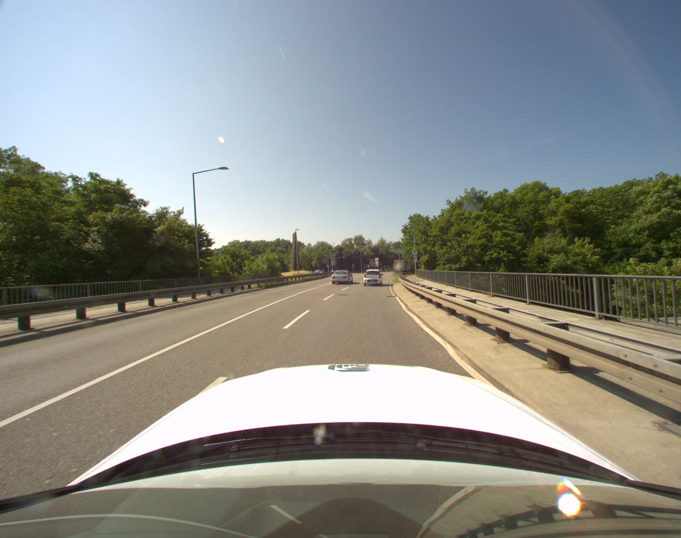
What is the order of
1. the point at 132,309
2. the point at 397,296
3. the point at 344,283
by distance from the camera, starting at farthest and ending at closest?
the point at 344,283 > the point at 397,296 > the point at 132,309

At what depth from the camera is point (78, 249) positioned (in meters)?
15.1

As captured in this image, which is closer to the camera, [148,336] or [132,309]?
[148,336]

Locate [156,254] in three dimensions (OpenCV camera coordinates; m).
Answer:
(-12.51, -0.85, 16.91)

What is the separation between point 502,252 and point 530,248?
844cm

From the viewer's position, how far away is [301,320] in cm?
747

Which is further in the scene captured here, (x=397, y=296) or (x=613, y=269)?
(x=613, y=269)

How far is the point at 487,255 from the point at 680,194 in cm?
3901

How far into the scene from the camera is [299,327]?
675cm

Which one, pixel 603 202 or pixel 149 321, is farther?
pixel 603 202

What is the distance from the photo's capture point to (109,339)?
228 inches

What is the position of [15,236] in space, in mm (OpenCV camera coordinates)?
(-16853, -1551, 13014)

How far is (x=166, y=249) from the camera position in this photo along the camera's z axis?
17.4 m

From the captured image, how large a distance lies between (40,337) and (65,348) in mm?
1792

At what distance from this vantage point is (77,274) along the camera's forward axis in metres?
13.9

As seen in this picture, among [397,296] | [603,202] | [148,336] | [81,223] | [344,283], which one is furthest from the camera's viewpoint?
[603,202]

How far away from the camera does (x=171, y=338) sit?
5.69 meters

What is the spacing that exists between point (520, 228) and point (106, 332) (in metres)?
53.9

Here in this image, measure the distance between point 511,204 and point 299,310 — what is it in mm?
59925

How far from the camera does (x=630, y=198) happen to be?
44106 mm

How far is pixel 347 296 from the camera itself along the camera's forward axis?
1391 cm

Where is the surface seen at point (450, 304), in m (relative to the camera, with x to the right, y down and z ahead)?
(2.67, 0.92, 6.45)

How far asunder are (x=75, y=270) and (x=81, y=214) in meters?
5.50
